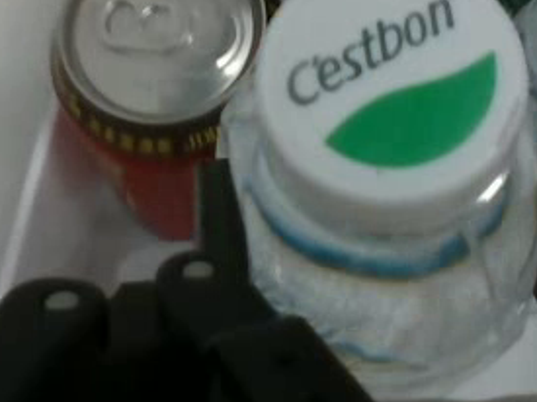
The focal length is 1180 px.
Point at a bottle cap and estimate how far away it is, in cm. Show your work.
Location: (391, 75)
Edges: (256, 93), (526, 93)
Span in pixels = 526 - 256 = 270 px
Physical span ≈ 3.5 cm
Depth = focal length × physical span / span in pixels = 1180 × 3.5 / 270 = 15.3 cm
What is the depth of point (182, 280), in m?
0.146
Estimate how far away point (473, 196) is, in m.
0.153
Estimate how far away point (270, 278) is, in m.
0.172
